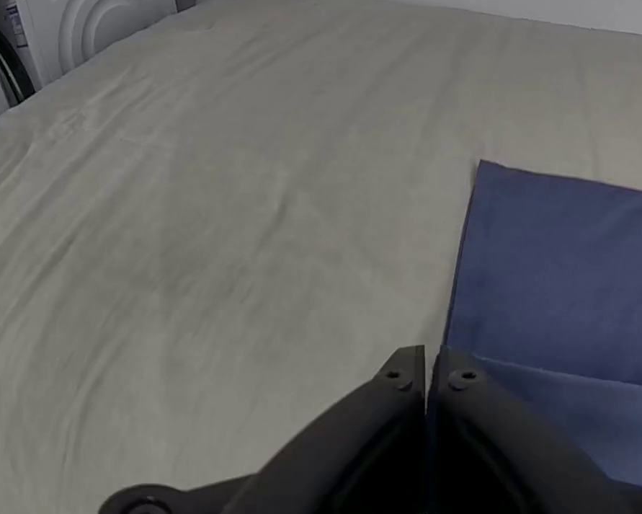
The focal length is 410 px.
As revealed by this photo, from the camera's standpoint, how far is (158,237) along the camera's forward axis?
394mm

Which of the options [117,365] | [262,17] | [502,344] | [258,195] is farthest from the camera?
[262,17]

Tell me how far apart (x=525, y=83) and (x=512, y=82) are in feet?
0.066

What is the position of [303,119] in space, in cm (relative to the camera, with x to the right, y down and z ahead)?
(-2.6, -17.2, 50.2)

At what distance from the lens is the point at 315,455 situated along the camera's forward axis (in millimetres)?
74

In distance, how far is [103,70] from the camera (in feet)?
2.449

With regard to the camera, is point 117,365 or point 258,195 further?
point 258,195

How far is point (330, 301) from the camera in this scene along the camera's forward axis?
12.62 inches

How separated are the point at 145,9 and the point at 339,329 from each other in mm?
1219

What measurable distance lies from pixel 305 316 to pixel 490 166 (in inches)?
9.51

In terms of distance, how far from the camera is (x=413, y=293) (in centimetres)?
31.1

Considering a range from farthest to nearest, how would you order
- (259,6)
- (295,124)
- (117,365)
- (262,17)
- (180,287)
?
(259,6)
(262,17)
(295,124)
(180,287)
(117,365)

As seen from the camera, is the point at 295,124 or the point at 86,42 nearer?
the point at 295,124

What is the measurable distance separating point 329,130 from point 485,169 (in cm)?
19.4

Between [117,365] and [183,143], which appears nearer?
[117,365]

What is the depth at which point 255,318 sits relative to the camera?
32.0cm

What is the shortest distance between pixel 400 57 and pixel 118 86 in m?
0.520

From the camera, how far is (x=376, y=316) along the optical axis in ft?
0.999

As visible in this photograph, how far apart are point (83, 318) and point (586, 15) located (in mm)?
1161

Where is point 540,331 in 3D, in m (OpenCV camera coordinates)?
(0.155, 0.060, 0.268)

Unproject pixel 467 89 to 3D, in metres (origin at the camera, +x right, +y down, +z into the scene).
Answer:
(0.203, -0.236, 0.514)

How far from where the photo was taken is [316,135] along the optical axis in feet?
1.549

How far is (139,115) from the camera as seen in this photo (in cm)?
57.1
